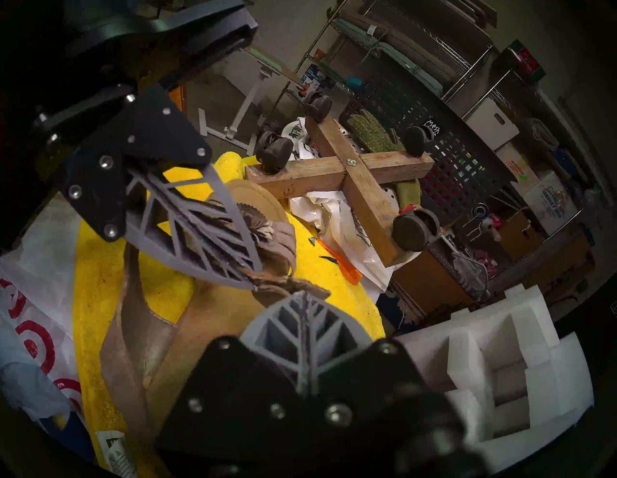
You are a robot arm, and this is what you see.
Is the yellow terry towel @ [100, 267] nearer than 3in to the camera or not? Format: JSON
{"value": false}
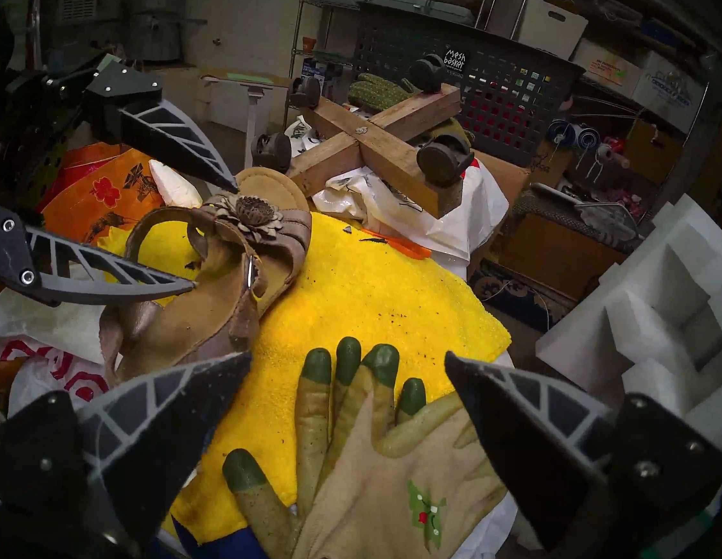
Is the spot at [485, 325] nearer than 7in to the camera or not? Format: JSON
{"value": false}
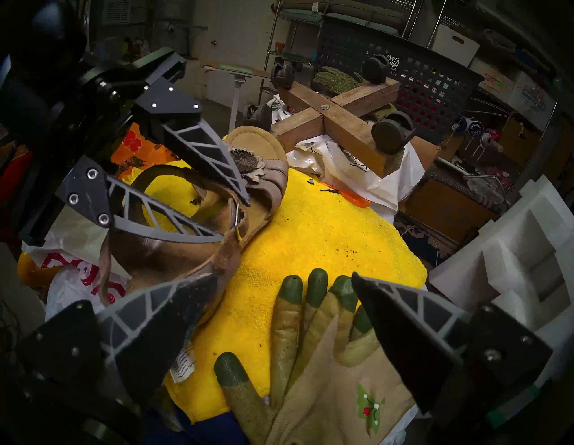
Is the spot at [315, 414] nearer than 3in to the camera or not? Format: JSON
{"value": false}
